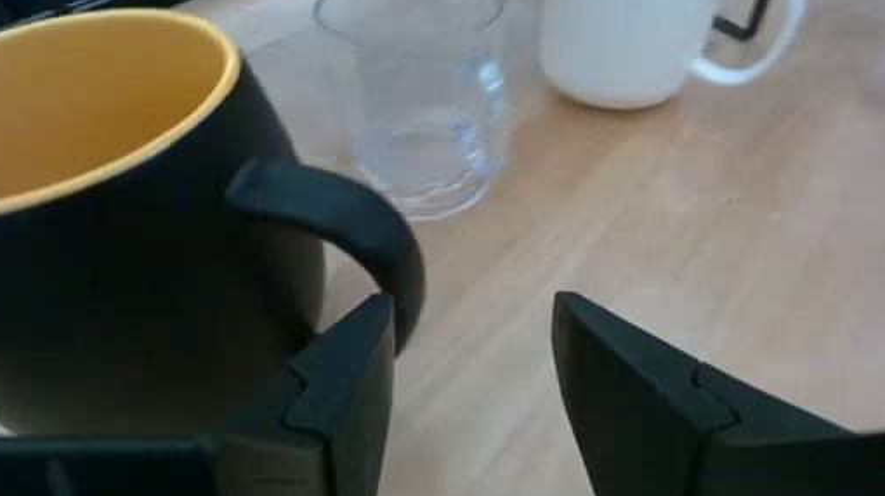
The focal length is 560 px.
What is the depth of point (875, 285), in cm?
21.0
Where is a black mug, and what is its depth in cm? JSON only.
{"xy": [101, 215], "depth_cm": 10.6}
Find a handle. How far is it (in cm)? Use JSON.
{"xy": [290, 193], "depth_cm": 12.2}
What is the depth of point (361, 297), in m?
0.217
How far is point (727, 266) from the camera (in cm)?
21.9
